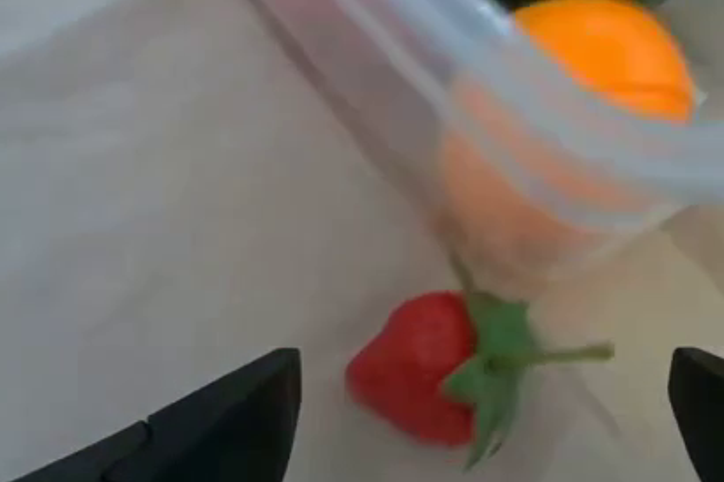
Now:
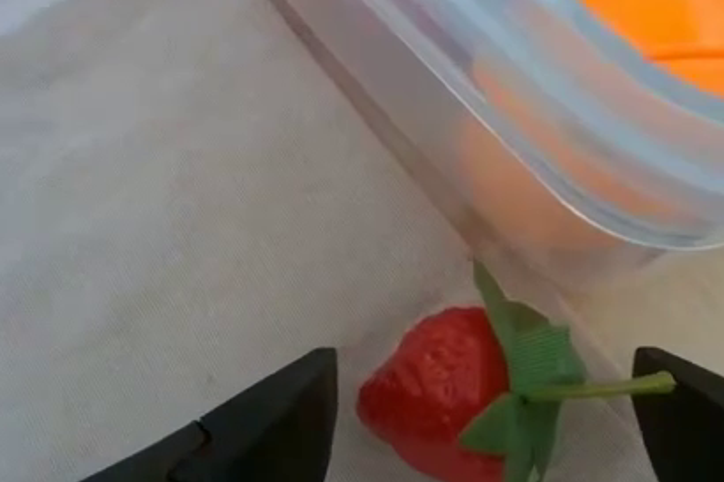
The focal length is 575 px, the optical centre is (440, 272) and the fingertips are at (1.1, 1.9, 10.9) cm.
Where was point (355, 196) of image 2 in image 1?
[344, 199]
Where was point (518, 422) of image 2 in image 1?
[484, 380]
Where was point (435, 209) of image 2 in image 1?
[415, 210]
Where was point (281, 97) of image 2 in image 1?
[278, 112]
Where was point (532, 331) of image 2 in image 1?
[499, 307]
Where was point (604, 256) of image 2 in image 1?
[563, 246]
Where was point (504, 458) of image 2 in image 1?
[474, 408]
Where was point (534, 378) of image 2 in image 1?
[498, 345]
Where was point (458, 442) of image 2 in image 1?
[434, 398]
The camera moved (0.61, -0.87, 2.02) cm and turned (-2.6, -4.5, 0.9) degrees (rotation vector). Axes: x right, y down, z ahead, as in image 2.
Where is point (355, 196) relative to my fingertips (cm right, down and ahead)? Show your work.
Match in image 1: (344, 199)
Lens distortion: small
With the camera's turn undone = (344, 199) rotated by (2.6, 4.5, -0.9) degrees = (388, 174)
Shift in x = 388 - 355 = 33 px
Pixels from centre = 388 - 440 = -52 px
Depth = (focal length * move right - pixels from centre * move ahead) / shift = (575 * 0.61 - (-52) * 2.02) / 33 = (350.75 - (-105.04)) / 33 = 455.79 / 33 = 13.8 cm
Right of the camera = (x - centre x) * depth / focal length = (355 - 440) * 13.8 / 575 = -2.0 cm
Down from the camera = (y - centre y) * depth / focal length = (196 - 272) * 13.8 / 575 = -1.8 cm
Offset = (right, down, depth) - fingertips = (-2.0, -1.8, 13.8) - (1.1, 1.9, 10.9) = (-3.1, -3.7, 2.9) cm
Between the fingers? no
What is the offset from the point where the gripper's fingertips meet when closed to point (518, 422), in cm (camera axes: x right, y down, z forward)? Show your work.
Match in image 1: (484, 380)
Lens distortion: small
With the camera's turn undone = (484, 380) rotated by (2.6, 4.5, -0.9) degrees = (531, 353)
Shift in y = 353 - 422 = -69 px
Pixels from centre = 353 - 272 = 81 px
Depth = (focal length * move down - pixels from centre * move ahead) / shift = (575 * (-0.87) - 81 * 2.02) / (-69) = (-500.25 - 163.62) / (-69) = -663.87 / (-69) = 9.6 cm
Right of the camera = (x - centre x) * depth / focal length = (518 - 440) * 9.6 / 575 = 1.3 cm
Down from the camera = (y - centre y) * depth / focal length = (422 - 272) * 9.6 / 575 = 2.5 cm
Offset = (right, down, depth) - fingertips = (1.3, 2.5, 9.6) - (1.1, 1.9, 10.9) = (0.2, 0.6, -1.3) cm
Between the fingers? yes
